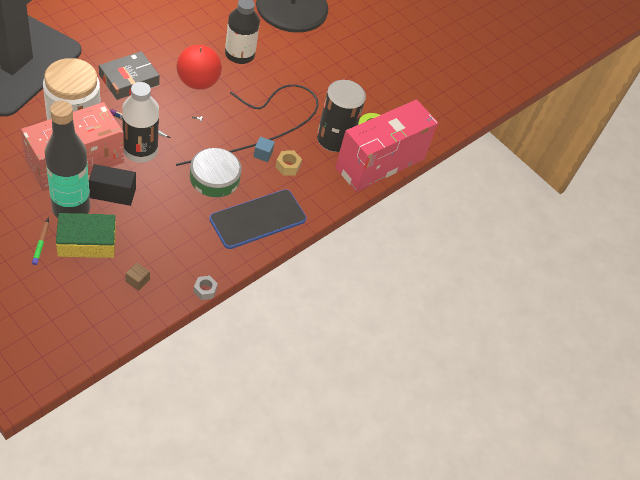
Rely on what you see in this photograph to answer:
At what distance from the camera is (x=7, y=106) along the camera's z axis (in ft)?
5.010

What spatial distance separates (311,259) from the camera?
89.69 inches

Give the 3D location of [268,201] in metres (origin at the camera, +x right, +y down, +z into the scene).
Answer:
(-0.086, -0.064, 1.506)

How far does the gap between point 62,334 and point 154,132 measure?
0.368m

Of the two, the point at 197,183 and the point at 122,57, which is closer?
the point at 197,183

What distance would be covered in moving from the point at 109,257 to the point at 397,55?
725 mm

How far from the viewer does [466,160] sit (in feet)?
8.402

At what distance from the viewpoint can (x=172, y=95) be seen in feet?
5.305

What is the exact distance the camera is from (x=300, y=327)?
216.0cm

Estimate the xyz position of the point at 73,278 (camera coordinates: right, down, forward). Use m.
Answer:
(-0.376, 0.059, 1.371)

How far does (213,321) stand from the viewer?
2.130 meters

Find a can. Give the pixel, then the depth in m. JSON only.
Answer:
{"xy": [215, 172], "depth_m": 1.488}

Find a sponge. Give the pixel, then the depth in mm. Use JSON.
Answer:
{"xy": [86, 235], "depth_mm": 1370}

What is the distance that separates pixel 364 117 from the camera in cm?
163.8

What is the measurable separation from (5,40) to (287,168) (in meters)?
0.517

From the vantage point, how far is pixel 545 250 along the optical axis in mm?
2421

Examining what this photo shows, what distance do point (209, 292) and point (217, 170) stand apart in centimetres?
22.7

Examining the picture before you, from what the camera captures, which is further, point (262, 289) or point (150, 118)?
point (262, 289)

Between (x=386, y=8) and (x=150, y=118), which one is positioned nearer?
(x=150, y=118)
